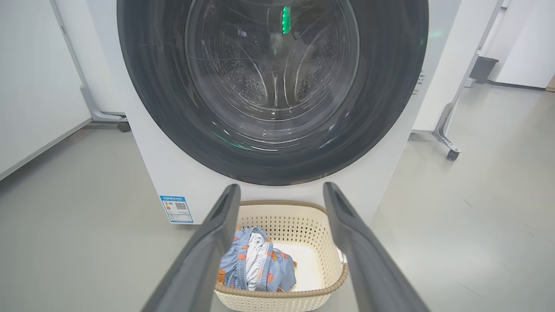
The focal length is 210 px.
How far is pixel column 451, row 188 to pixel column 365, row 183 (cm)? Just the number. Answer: 59.0
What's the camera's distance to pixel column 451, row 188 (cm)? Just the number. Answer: 84.0
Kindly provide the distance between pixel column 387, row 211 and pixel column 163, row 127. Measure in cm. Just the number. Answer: 71.2
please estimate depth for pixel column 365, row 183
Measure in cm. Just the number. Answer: 51.2
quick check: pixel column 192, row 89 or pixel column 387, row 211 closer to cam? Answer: pixel column 192, row 89
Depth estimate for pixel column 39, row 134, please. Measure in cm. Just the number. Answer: 78.3
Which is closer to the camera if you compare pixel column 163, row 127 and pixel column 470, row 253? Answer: pixel column 163, row 127
